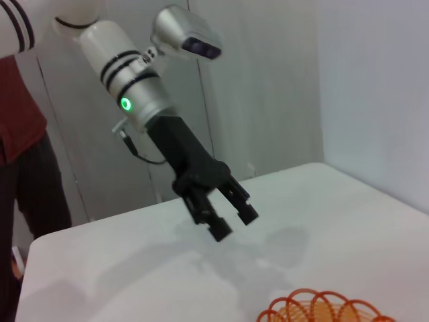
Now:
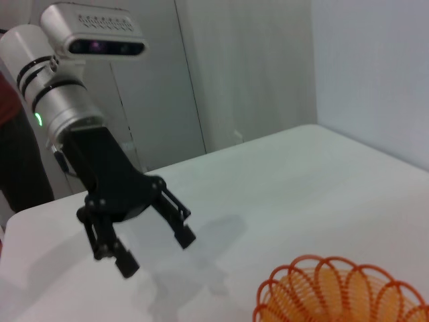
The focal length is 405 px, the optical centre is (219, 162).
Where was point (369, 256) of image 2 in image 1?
[365, 292]
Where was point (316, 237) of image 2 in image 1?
[316, 272]
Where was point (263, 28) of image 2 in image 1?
[276, 70]
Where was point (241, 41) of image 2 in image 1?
[256, 81]
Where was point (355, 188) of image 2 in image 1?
[356, 226]
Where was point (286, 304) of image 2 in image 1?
out of view
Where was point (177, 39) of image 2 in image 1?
[195, 75]
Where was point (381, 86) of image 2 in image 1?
[382, 132]
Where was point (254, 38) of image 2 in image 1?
[268, 78]
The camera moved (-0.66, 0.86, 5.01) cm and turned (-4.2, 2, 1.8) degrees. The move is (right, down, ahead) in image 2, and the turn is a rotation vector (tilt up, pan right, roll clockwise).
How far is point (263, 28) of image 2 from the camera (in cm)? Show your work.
Same point in image 1: (276, 70)
Lens distortion: small
Corrected for the turn = (276, 70) rotated by (4.2, -2, -1.8) degrees = (259, 37)
Shift in y = 37 − 28 = 9 px, too small to triangulate
Estimated depth ≈ 119.1 cm
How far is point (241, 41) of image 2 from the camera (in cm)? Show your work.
Same point in image 1: (256, 81)
Lens distortion: small
Corrected for the turn = (256, 81) rotated by (4.2, -2, -1.8) degrees = (239, 49)
Shift in y = 49 − 41 = 8 px, too small to triangulate
Estimated depth ≈ 134.6 cm
